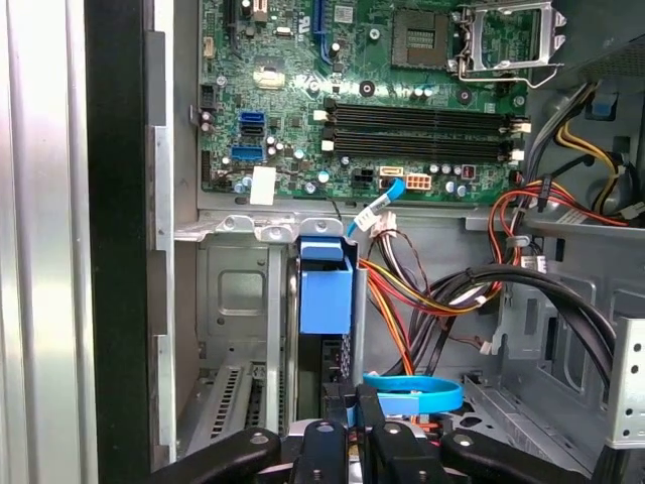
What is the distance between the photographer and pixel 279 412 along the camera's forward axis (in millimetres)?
174

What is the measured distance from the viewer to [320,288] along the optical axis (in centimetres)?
16.4

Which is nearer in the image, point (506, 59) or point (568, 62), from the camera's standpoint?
point (568, 62)

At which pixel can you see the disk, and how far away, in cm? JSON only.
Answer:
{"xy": [328, 292], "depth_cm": 16.4}

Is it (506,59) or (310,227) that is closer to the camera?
(310,227)

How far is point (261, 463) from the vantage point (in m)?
0.101

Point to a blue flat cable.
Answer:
(413, 387)

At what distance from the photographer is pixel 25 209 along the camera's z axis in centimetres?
29.9

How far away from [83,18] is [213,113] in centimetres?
15.7

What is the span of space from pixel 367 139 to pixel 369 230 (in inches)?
2.76

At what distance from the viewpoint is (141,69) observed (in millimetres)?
133

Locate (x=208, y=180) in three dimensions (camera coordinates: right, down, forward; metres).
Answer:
(-0.083, -0.048, 0.288)

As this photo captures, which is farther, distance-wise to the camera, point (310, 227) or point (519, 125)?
point (519, 125)

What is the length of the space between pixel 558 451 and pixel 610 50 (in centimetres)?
24.8

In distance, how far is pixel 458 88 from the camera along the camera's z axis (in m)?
0.301

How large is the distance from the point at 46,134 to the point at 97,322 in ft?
0.746

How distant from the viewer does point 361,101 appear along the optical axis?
11.63 inches

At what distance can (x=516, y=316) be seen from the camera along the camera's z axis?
0.918ft

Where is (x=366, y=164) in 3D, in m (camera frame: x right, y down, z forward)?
(0.033, -0.062, 0.300)
